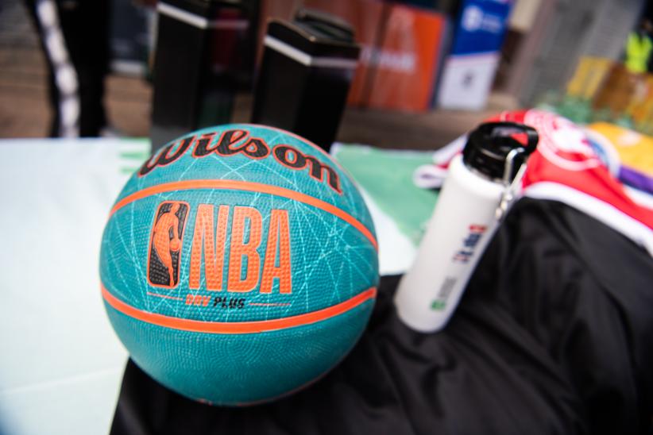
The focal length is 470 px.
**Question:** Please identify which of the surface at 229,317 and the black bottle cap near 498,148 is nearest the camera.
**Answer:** the surface at 229,317

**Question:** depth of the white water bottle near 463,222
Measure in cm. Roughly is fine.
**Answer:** 51 centimetres

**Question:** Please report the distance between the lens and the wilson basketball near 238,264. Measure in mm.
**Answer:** 369 millimetres

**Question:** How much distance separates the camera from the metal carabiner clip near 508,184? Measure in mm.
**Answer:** 477 millimetres

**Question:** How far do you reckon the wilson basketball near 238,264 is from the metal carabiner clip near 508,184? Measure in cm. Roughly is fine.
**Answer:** 28 centimetres

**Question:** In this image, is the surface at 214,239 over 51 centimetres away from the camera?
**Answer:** no

